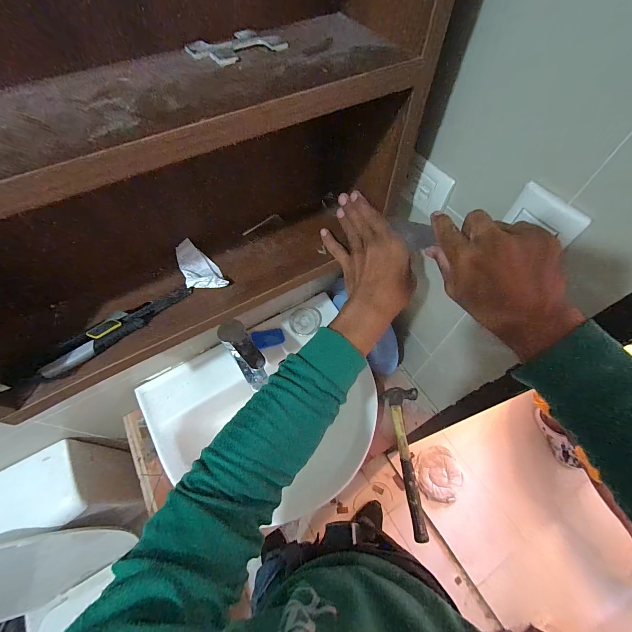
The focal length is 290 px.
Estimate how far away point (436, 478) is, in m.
1.22
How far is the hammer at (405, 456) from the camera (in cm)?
63.6
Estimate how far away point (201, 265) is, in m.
0.38
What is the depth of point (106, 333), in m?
0.33
